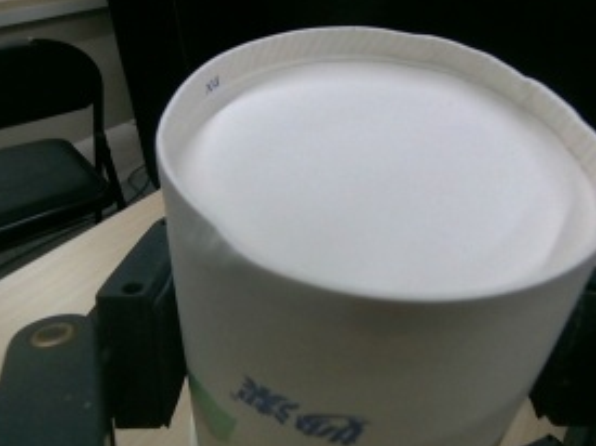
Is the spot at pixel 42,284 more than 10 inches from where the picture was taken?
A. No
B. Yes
B. Yes
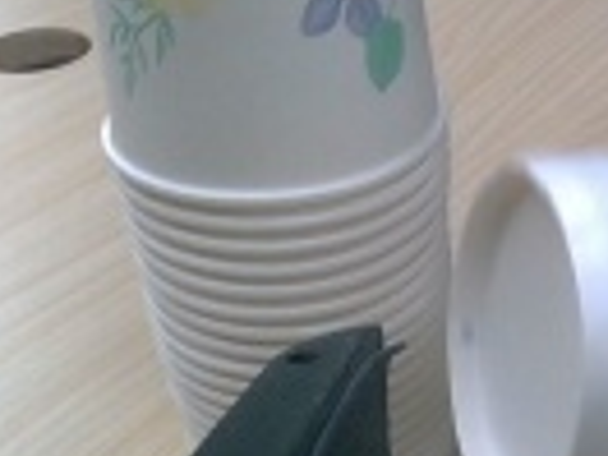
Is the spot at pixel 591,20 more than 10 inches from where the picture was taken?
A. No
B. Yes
B. Yes
